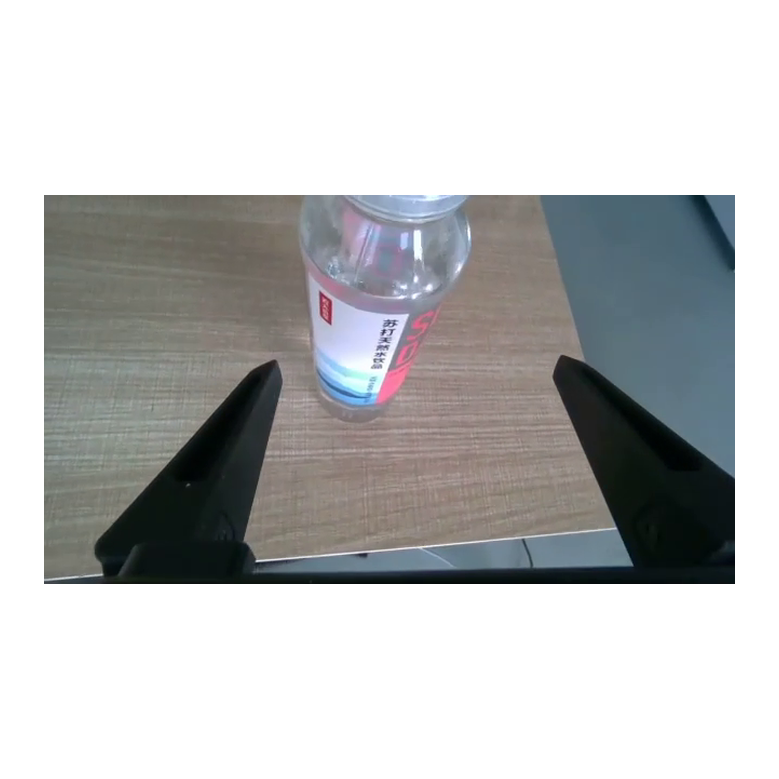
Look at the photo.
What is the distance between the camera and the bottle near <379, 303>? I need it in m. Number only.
0.129
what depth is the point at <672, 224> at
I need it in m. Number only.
1.484
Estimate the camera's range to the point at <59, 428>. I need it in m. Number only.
0.226
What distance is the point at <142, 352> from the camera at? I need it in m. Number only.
0.252
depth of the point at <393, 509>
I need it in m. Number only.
0.243
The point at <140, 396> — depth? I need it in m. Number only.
0.241
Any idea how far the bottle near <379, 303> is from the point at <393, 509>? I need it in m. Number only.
0.162
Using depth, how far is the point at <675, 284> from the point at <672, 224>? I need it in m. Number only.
0.305
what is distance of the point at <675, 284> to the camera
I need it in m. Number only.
1.388
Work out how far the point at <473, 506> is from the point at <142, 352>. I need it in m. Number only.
0.263
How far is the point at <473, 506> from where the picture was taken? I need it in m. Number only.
0.253
